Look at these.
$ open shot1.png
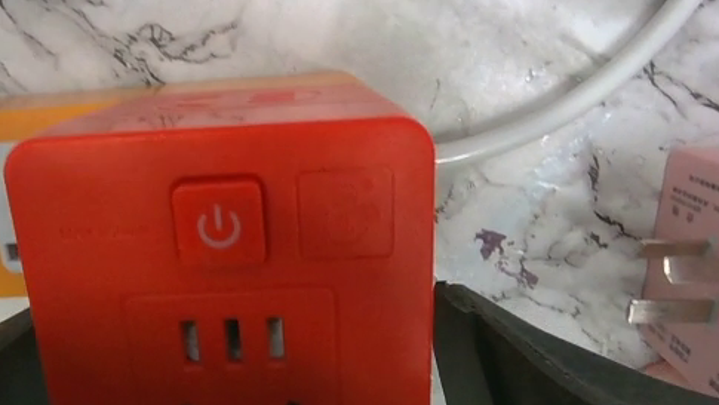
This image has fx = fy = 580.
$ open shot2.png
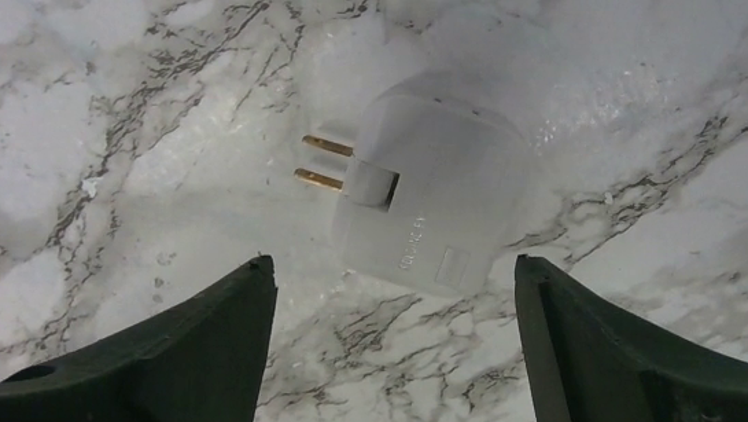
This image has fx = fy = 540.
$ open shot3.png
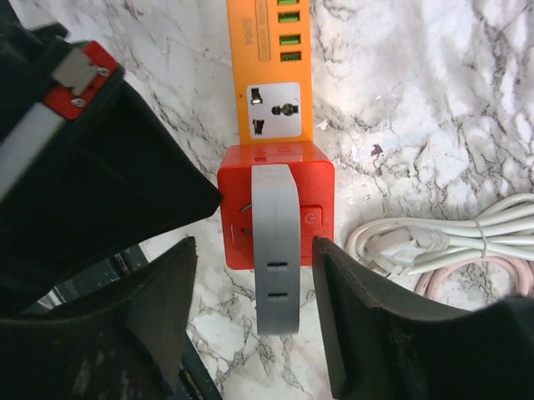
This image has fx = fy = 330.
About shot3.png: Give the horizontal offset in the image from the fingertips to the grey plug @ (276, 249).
0.3 inches to the right.
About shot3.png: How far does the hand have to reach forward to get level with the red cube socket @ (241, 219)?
0.8 inches.
